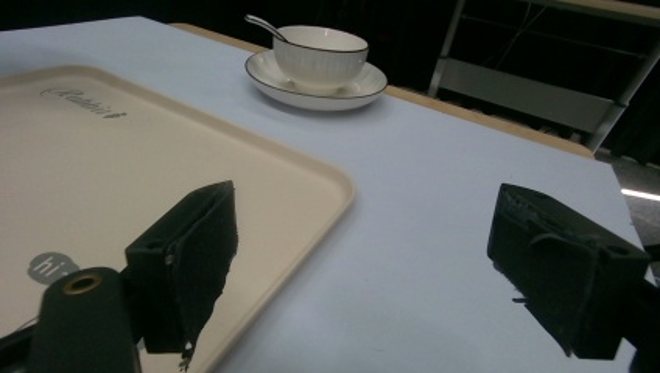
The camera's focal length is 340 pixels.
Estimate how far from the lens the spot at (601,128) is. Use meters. Roughly 1.450 meters
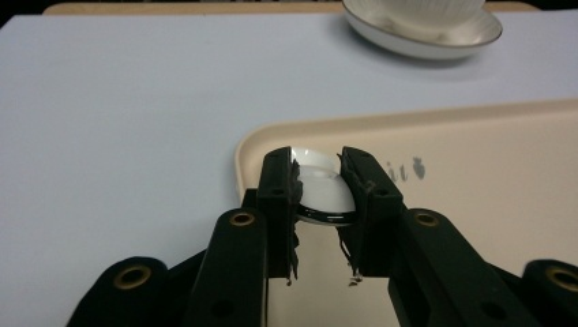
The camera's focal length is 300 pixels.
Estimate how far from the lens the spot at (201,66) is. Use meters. Roughly 0.281 meters
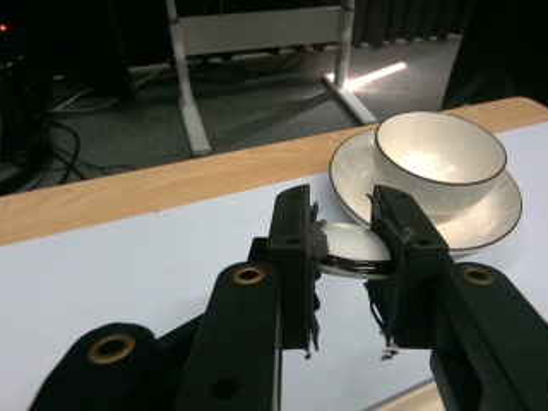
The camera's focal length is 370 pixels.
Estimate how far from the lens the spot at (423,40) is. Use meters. Roughly 2.491 meters
